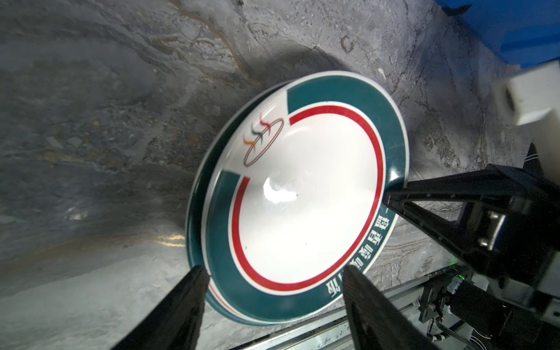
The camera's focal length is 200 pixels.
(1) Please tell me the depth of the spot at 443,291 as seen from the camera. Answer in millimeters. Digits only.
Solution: 352
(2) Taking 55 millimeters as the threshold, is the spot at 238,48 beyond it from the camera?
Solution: yep
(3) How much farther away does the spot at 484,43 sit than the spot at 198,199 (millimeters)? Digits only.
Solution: 158
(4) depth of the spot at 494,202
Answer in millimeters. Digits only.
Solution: 139
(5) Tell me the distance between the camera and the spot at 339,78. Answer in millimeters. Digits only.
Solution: 125
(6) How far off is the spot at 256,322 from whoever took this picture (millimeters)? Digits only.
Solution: 141
